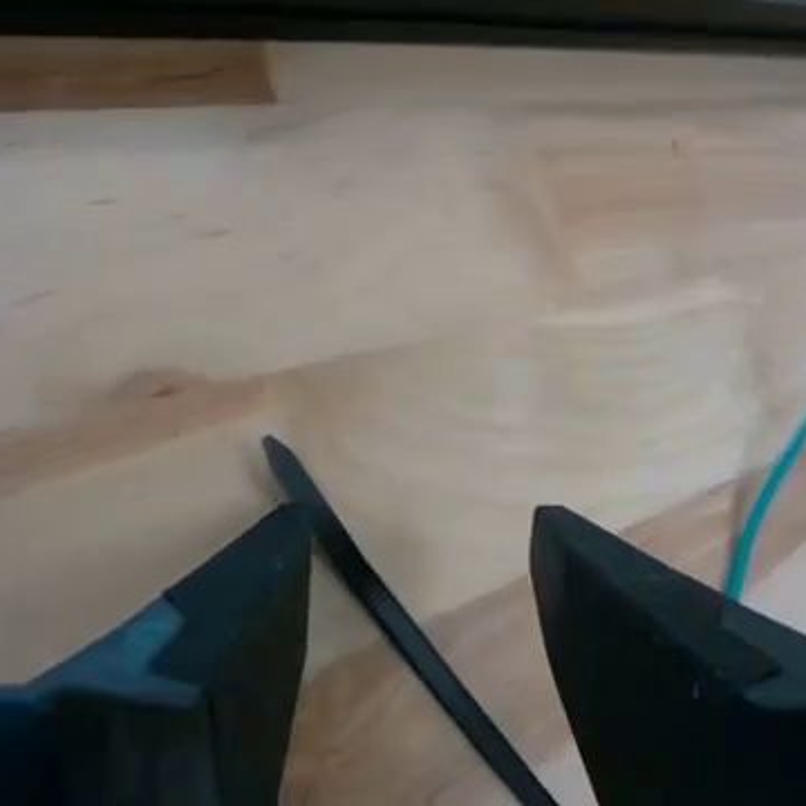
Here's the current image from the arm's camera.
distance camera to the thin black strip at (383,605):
4.5 inches
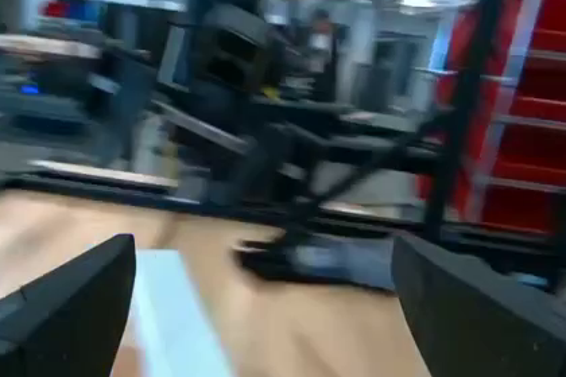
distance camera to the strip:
17.9 inches
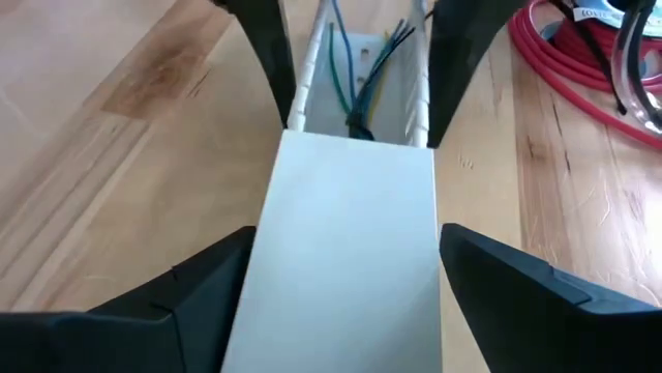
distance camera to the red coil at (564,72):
8.0 inches
